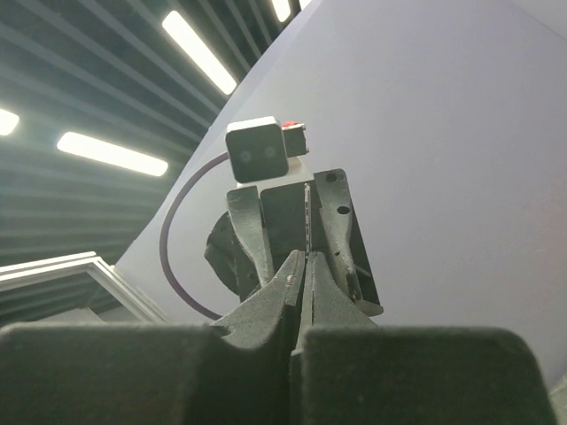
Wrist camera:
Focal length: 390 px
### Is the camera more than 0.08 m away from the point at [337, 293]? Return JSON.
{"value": true}

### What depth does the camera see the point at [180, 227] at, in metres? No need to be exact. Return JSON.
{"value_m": 0.92}

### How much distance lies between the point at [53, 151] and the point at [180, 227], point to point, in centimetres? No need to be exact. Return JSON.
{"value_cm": 194}

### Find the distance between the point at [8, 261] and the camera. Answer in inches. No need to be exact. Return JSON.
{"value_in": 110}

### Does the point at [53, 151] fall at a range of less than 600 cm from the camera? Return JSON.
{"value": true}

